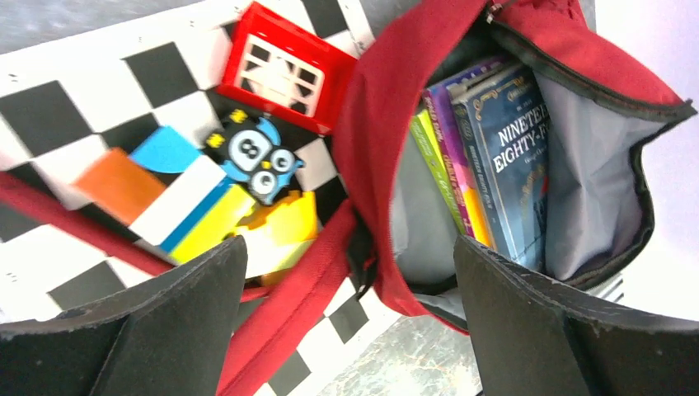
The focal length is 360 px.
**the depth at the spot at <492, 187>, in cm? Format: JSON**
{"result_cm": 33.1}

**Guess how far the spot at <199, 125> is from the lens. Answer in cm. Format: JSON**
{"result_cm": 26.3}

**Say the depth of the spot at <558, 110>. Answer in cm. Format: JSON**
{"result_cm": 30.6}

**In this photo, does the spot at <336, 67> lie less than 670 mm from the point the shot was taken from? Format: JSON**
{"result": true}

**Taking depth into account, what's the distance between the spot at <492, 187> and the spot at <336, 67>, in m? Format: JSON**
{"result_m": 0.178}

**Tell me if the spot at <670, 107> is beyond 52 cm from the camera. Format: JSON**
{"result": false}

